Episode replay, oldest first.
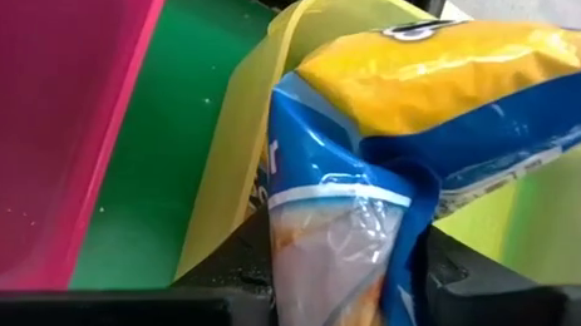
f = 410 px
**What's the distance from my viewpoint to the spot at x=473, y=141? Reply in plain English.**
It's roughly 6.5 cm from the lens.

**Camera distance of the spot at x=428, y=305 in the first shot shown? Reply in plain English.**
Close to 6.8 cm.

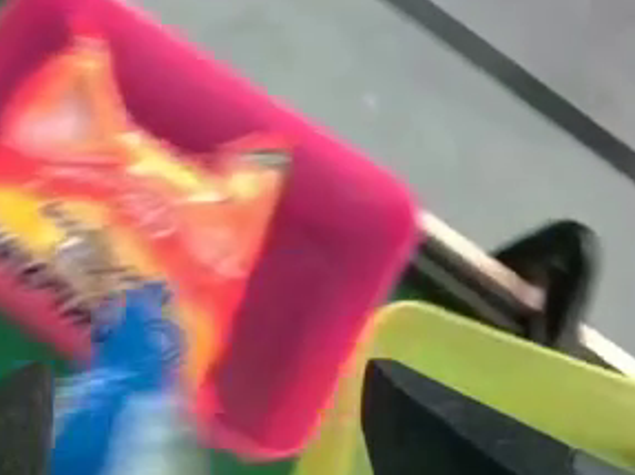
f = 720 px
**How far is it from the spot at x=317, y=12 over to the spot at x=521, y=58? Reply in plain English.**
I'd say 45.5 cm.

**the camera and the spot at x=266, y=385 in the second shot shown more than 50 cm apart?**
no

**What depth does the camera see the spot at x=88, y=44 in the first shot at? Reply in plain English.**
13.6 cm, roughly.

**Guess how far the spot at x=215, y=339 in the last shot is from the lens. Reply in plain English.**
It's about 28.2 cm away.

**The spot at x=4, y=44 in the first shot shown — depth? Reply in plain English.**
I'd say 12.8 cm.

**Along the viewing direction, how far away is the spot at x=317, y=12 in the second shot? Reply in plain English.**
The depth is 153.6 cm.

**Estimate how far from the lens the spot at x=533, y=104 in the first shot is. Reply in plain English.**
Around 6.3 cm.

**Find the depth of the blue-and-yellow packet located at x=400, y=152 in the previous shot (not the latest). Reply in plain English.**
About 6.7 cm from the camera.

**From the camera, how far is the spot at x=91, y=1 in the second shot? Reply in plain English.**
The spot at x=91, y=1 in the second shot sits about 29.1 cm away.

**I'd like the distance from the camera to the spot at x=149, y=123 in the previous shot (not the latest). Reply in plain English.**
15.0 cm from the camera.

